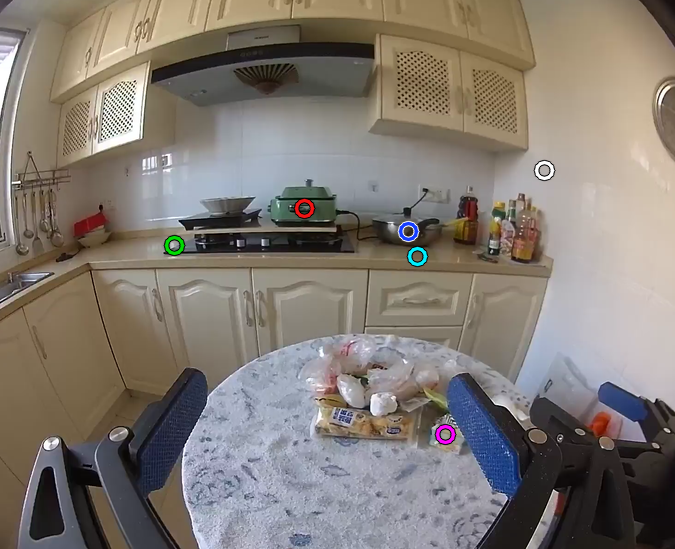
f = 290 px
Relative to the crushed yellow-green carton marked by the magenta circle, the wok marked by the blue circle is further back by seventy-six centimetres.
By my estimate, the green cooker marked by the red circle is ninety-nine centimetres from the camera.
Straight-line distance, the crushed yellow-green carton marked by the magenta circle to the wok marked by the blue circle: eighty-seven centimetres.
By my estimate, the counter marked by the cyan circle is one hundred three centimetres from the camera.
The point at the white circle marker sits one hundred centimetres from the camera.
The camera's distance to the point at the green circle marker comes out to one hundred twelve centimetres.
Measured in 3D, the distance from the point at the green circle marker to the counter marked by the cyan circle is one hundred one centimetres.
